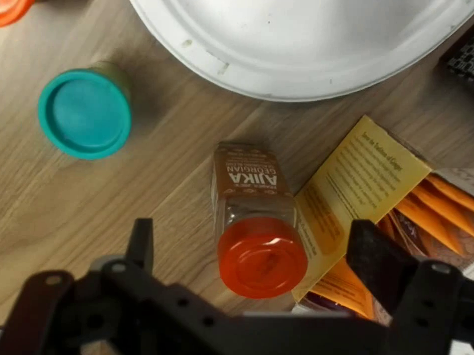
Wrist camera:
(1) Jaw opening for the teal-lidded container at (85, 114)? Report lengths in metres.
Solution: 0.051 metres
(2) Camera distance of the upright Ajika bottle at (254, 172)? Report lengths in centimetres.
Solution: 22.0 centimetres
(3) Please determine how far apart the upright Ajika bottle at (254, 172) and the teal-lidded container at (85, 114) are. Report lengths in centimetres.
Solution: 10.3 centimetres
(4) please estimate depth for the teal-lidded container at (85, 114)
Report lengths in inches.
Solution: 8.0 inches
